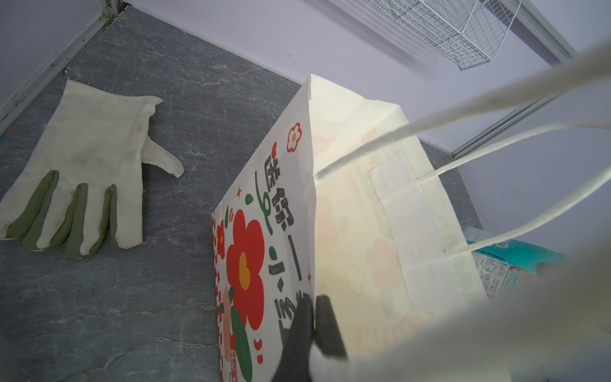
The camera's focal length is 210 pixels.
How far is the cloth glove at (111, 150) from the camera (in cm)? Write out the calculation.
Real size: about 24.2 cm
Endpoints: (58, 246), (142, 96)
Size in the image = sqrt((142 - 58)^2 + (246 - 96)^2) = 172 px
Distance from the camera = focal length * real size / size in the image = 210 * 24.2 / 172 = 29.5 cm
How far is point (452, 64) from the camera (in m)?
0.63
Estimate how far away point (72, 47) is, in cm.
40.1
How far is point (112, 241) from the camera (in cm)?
27.8
